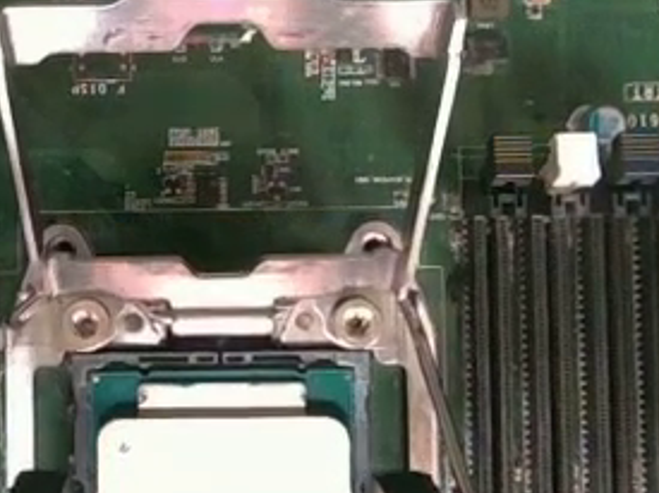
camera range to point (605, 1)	7 in.
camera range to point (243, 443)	6 in.
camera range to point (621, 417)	7 in.
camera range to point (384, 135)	7 in.
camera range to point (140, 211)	7 in.
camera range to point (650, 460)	7 in.
